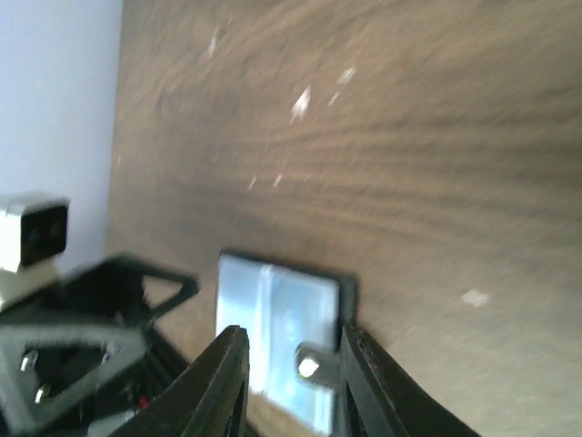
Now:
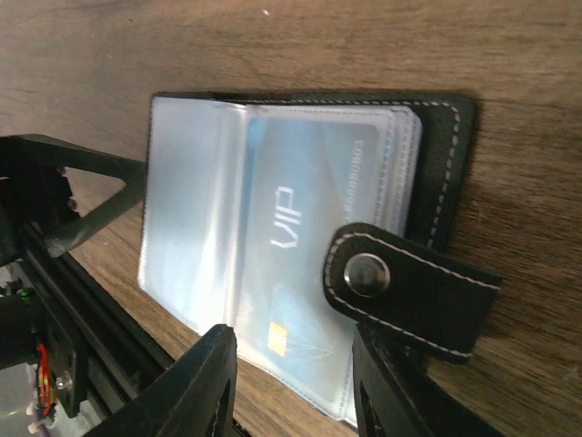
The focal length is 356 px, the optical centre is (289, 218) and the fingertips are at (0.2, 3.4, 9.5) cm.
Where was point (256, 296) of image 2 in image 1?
[280, 366]
